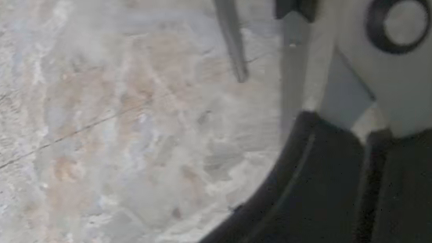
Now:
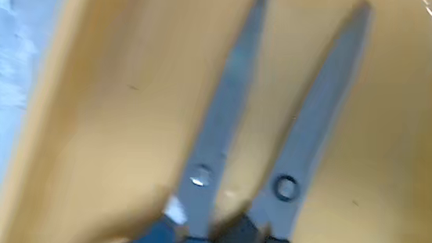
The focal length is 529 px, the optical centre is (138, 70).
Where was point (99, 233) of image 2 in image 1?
out of view
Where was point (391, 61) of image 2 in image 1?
out of view
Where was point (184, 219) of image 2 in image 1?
out of view
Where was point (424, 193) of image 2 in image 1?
out of view
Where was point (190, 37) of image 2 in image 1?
out of view
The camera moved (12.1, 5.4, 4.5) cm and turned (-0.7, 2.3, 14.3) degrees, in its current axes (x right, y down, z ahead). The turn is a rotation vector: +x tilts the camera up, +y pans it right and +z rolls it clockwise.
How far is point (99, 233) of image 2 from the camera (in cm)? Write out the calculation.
Same point in image 1: out of view, so can't triangulate
Depth by eye ≈ 20.3 cm
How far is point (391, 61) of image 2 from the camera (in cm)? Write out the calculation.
Same point in image 1: out of view, so can't triangulate
Depth by eye ≈ 22.8 cm
